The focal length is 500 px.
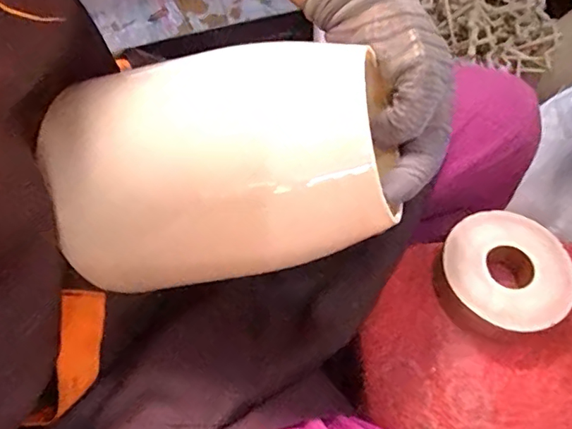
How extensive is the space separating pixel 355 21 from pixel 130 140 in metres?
0.15

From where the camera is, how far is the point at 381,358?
0.37 meters

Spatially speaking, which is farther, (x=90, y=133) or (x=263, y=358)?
(x=263, y=358)

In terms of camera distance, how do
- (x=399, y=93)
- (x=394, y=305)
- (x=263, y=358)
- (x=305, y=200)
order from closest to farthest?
(x=305, y=200)
(x=399, y=93)
(x=263, y=358)
(x=394, y=305)

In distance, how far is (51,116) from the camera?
0.28 m

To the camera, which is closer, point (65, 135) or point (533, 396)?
point (65, 135)

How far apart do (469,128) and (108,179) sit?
0.28m

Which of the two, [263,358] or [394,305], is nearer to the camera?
[263,358]

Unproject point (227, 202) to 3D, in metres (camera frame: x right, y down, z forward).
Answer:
(-0.032, -0.006, 0.273)

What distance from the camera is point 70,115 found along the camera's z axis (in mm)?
279

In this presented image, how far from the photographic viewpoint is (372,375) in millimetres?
368

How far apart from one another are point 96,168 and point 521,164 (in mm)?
343

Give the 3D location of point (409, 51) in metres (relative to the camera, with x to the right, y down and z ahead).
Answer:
(0.068, -0.090, 0.277)

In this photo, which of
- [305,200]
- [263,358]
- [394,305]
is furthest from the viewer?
[394,305]

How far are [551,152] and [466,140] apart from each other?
22.8 centimetres

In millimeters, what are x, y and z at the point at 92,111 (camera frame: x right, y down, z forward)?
(-106, -56, 279)

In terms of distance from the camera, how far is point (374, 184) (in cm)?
24.3

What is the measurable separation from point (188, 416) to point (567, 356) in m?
0.28

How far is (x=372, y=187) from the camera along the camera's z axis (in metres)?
0.24

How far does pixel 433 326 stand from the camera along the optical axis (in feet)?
1.26

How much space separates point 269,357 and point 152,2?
71.5 cm

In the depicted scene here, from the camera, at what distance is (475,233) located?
1.269 feet

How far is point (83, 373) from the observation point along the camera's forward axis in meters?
0.30
